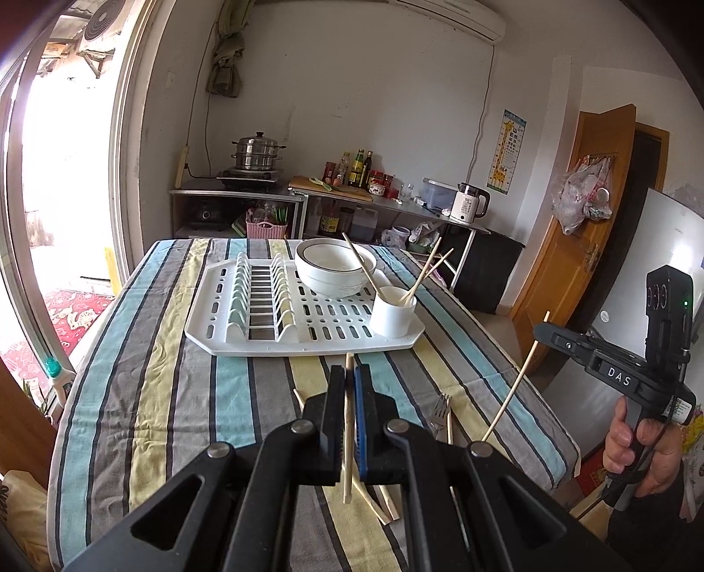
In reality, the white cup near (390, 320) is 6.5 cm wide.
Comparing the kettle near (465, 205) with the fork near (438, 418), the nearer to the camera is the fork.
In the real scene, the fork near (438, 418) and the kettle near (465, 205) are separated by 139.0 cm, point to point.
Straight-line distance, the white cup near (390, 320) to the white drying rack near (253, 308): 22.8 cm.
